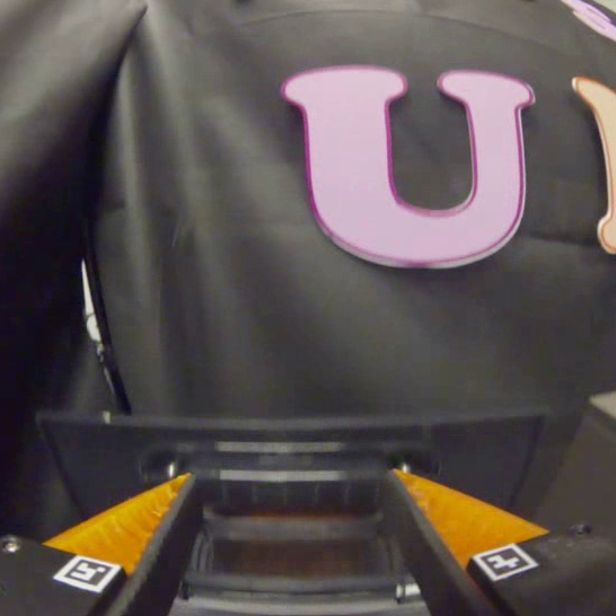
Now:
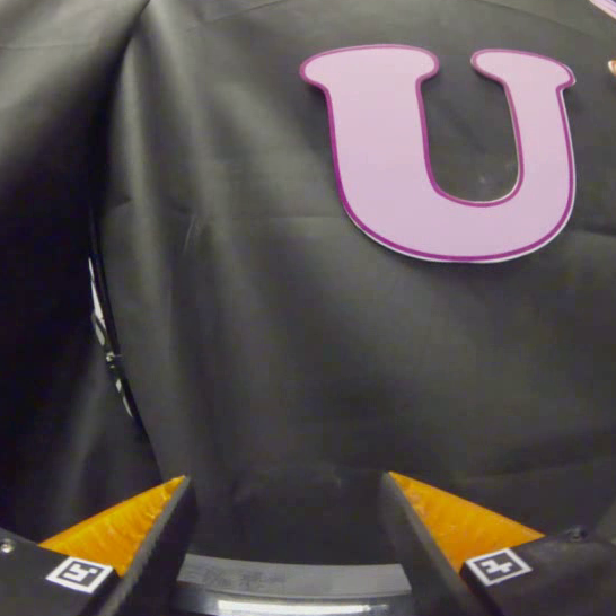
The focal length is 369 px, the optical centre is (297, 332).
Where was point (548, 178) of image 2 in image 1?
[500, 191]
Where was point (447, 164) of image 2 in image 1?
[408, 177]
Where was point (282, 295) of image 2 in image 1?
[258, 295]
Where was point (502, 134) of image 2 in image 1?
[460, 151]
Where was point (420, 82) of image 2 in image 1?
[388, 103]
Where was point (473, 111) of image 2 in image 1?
[435, 129]
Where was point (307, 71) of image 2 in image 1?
[287, 90]
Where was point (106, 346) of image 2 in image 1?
[98, 341]
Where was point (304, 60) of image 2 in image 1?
[285, 79]
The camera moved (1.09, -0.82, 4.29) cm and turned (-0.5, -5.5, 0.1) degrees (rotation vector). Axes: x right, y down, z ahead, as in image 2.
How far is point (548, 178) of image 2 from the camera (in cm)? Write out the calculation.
In image 1: (500, 191)
Lens distortion: too large to triangulate
Depth ~ 28.7 cm
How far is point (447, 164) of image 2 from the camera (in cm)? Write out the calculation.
In image 1: (408, 177)
Lens distortion: too large to triangulate
Depth ~ 32.2 cm
